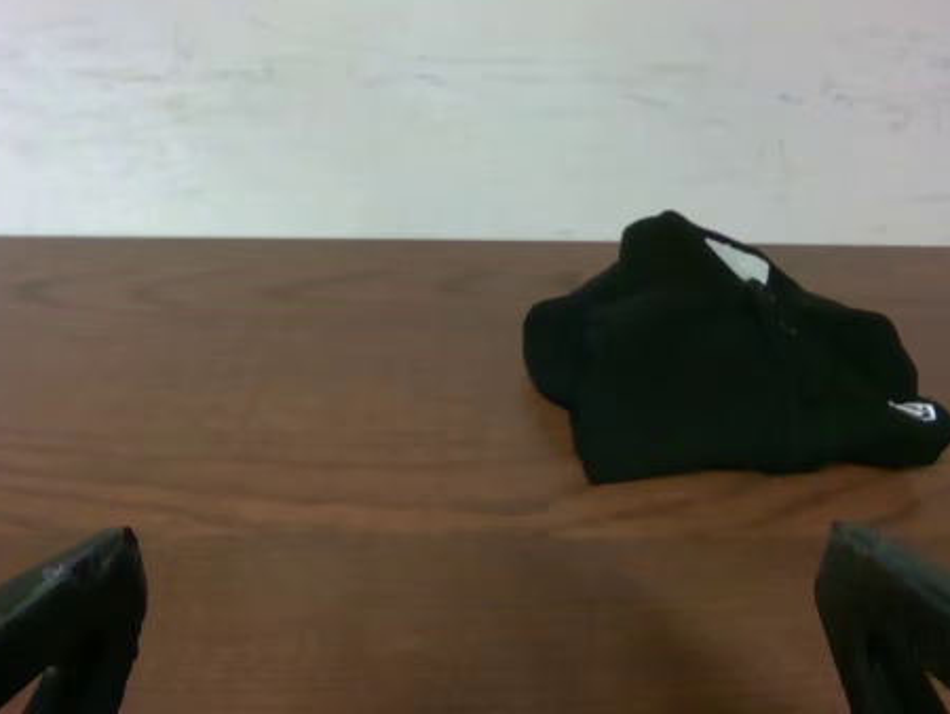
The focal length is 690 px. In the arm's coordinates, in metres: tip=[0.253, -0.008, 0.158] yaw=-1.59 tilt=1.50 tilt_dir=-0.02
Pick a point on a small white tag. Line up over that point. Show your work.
Small white tag: at (919, 408)
Spot straight below the gripper: below the image
Error right in the image ~ 0.222 m
Error up in the image ~ 0.217 m
Image right, in the arm's axes = (cos(yaw), sin(yaw)) = (cos(-1.59), sin(-1.59)) = (-0.019, -1.000)
Image up, in the arm's axes = (-sin(yaw), cos(yaw)) = (1.000, -0.019)
Move = error right * image right + error up * image up = 0.222 * (-0.019, -1.000) + 0.217 * (1.000, -0.019) = (0.213, -0.226) m
New position = tip + move = (0.253, -0.008) + (0.213, -0.226) = (0.466, -0.234) m
Length of the move = sqrt(0.213**2 + (-0.226)**2) = 0.311 m
Lined up before moving (within 0.02 m)? 0.311 >= 0.02, so no
